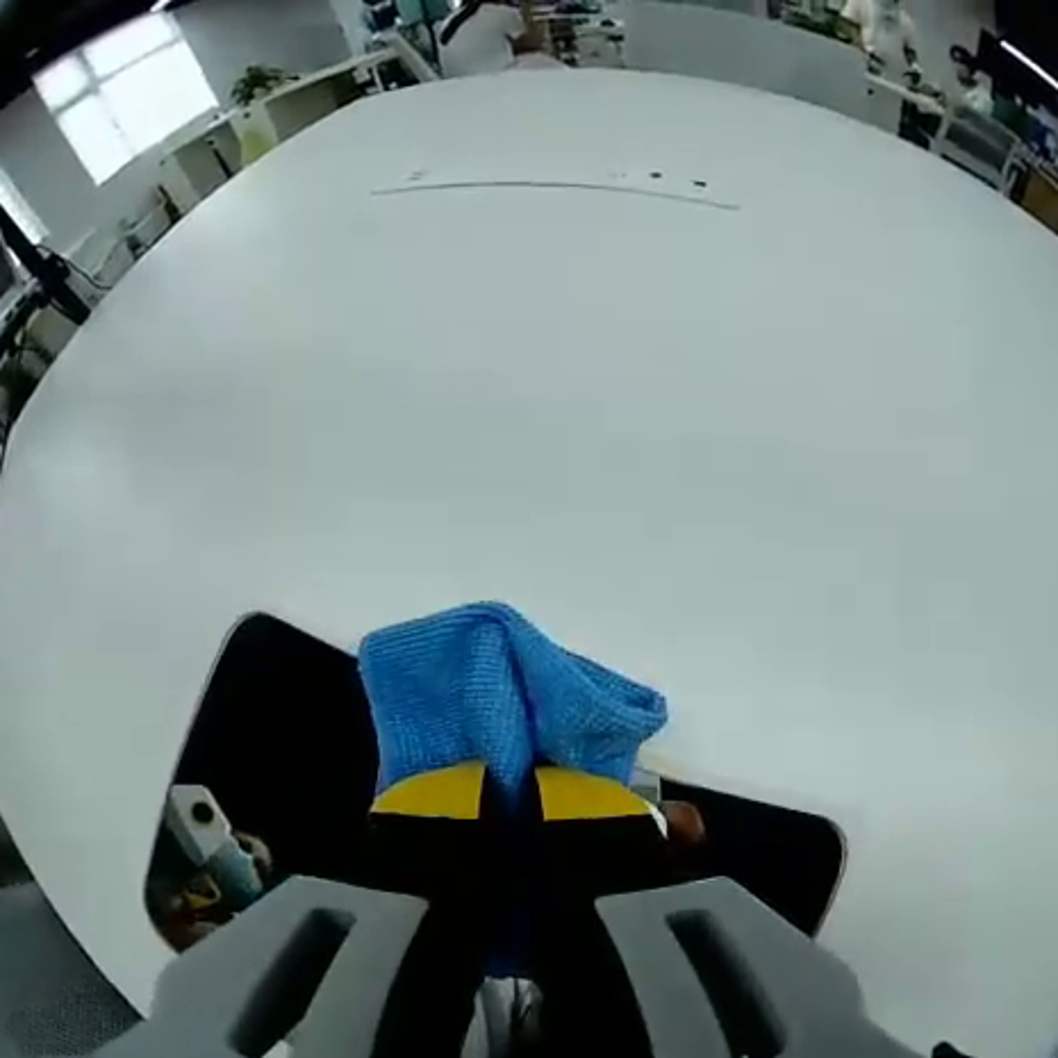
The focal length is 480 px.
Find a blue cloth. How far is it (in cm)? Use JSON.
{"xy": [465, 681], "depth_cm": 11.2}
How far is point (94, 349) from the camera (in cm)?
34.0
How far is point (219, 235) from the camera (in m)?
0.36
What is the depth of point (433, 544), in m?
0.17
